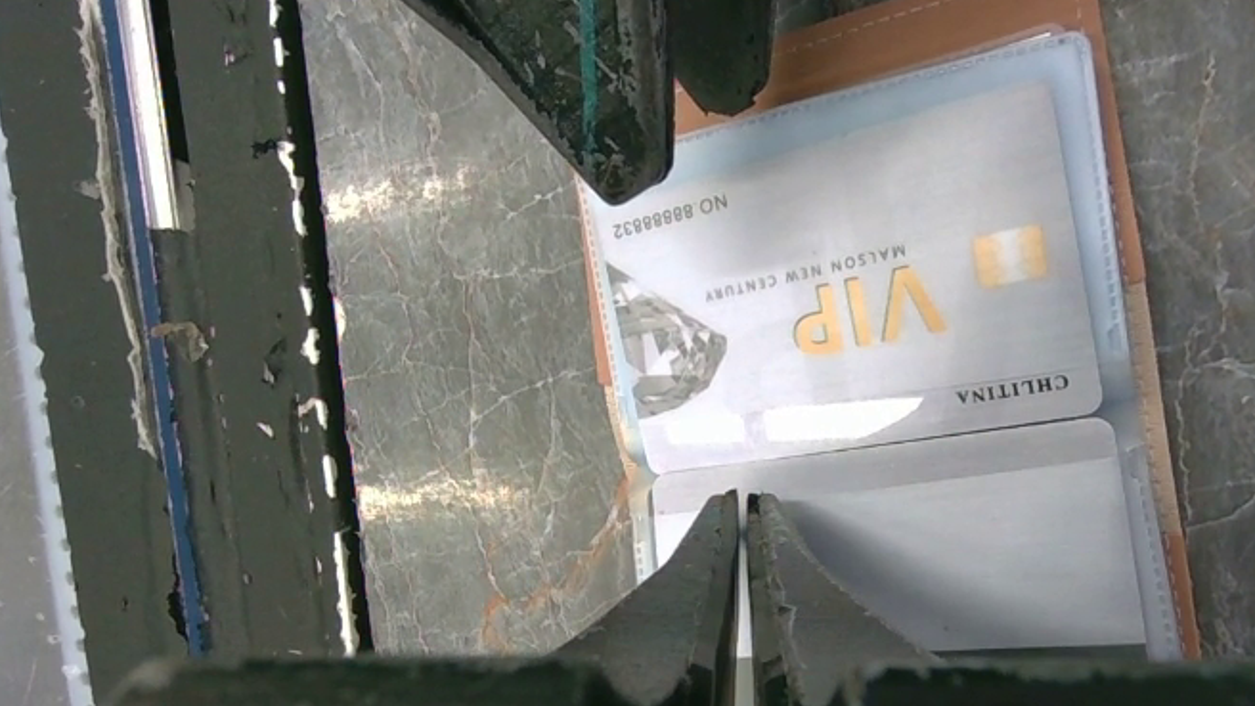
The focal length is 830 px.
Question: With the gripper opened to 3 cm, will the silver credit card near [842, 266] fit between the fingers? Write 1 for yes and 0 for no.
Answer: 0

